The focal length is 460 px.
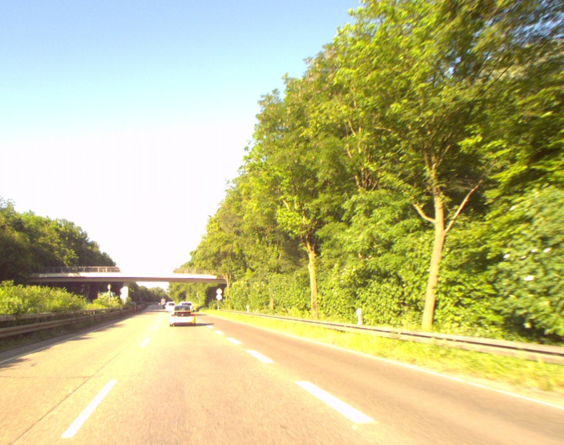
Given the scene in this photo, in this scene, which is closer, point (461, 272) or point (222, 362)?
point (222, 362)

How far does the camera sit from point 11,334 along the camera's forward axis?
1498 cm

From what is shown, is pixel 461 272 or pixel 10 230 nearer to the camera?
pixel 461 272

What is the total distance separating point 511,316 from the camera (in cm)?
1353

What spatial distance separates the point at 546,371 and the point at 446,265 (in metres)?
9.49

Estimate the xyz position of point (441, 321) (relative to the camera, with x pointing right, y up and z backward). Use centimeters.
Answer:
(529, -349, -1739)

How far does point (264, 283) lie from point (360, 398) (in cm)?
3993

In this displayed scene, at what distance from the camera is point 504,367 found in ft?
30.5

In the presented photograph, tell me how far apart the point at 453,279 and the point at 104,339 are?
14.0m

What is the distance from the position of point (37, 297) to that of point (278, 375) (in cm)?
1778

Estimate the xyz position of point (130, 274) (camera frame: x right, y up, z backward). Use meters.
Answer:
(-24.29, -7.85, -70.79)

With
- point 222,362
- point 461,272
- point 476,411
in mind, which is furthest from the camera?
point 461,272

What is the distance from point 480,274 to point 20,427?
47.3ft

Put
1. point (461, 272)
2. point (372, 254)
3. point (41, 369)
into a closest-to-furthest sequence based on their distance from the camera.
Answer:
point (41, 369) < point (461, 272) < point (372, 254)

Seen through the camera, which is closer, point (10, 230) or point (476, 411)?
point (476, 411)

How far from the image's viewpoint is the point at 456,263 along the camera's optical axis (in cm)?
1718

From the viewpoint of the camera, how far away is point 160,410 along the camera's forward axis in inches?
243

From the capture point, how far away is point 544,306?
12442 millimetres

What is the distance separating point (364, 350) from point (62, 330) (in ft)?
52.1

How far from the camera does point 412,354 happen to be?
12197mm

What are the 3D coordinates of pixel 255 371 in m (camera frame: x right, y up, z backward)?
(-0.64, -3.37, -10.45)

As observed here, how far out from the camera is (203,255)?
64092mm

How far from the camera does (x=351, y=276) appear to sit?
22.7 meters
